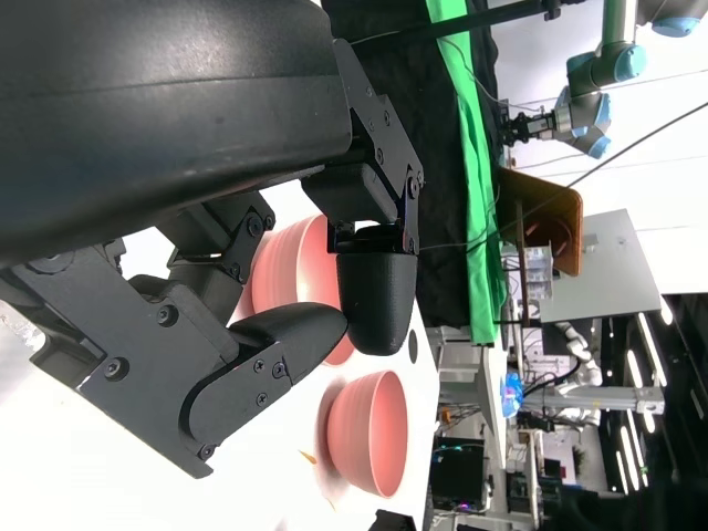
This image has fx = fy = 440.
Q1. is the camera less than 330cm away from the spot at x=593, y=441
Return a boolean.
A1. False

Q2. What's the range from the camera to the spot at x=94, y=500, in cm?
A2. 20.2

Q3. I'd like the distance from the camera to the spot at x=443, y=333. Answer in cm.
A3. 120.4

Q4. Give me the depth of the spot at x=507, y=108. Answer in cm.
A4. 142.2

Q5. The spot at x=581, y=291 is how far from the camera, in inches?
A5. 58.2

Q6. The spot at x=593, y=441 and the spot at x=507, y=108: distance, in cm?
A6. 512.4

